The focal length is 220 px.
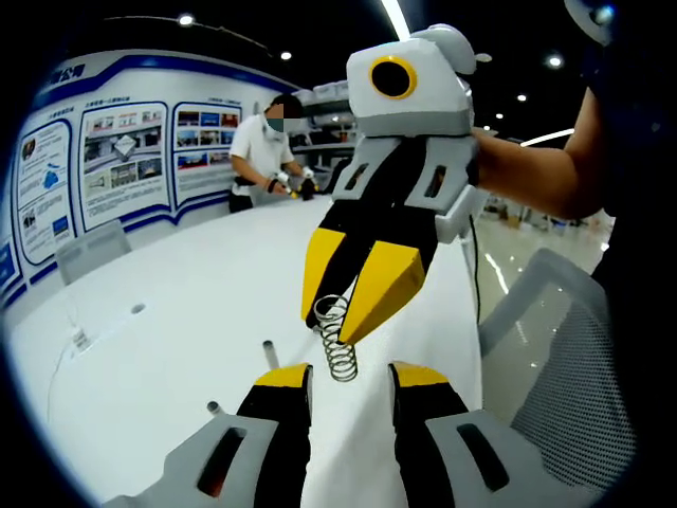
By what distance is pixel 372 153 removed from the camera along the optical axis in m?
0.13

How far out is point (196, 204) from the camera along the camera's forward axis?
77.66 inches

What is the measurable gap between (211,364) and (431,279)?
439mm

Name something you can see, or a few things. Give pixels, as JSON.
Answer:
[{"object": "spring", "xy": [341, 360]}]

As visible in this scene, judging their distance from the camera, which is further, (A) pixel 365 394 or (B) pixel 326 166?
(B) pixel 326 166

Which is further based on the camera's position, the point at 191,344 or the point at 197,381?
the point at 191,344

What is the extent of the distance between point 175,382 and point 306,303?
0.26 m

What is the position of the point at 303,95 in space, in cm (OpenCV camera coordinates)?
(-49.6, -193.4, 209.6)

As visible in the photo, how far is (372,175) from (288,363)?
0.24m

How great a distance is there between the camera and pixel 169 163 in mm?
1532

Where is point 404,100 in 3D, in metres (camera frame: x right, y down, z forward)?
(0.033, -0.090, 0.100)

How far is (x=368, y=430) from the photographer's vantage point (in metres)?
0.17

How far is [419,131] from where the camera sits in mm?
116

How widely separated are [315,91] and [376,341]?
2.70 metres

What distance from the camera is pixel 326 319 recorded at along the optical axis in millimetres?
95

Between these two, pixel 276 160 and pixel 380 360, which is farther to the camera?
pixel 276 160

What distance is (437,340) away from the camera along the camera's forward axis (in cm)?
29.0

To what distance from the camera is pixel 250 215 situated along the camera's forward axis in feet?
3.67
